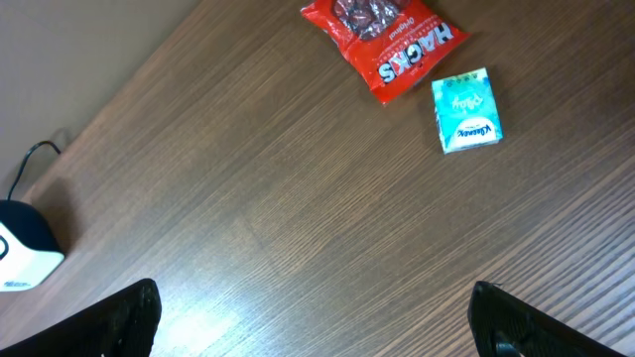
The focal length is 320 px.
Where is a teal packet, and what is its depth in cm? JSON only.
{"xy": [468, 120], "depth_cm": 31.4}
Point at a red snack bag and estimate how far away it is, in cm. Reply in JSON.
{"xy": [393, 38], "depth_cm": 34.7}
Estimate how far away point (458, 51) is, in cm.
35.3
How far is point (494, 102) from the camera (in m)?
0.31
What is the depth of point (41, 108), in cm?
45.4
